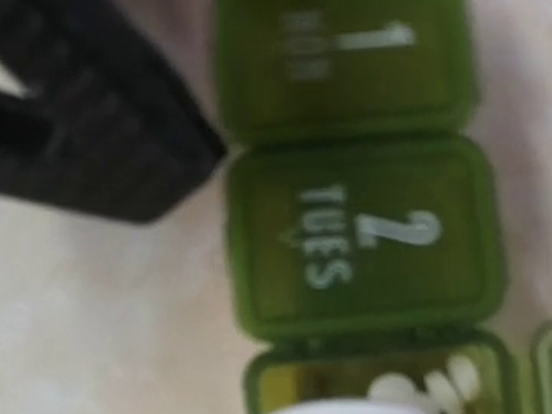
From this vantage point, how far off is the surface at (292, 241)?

Around 11.8 cm.

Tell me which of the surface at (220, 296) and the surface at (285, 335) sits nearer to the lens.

The surface at (285, 335).

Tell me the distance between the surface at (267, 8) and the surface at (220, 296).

Around 5.2 cm.

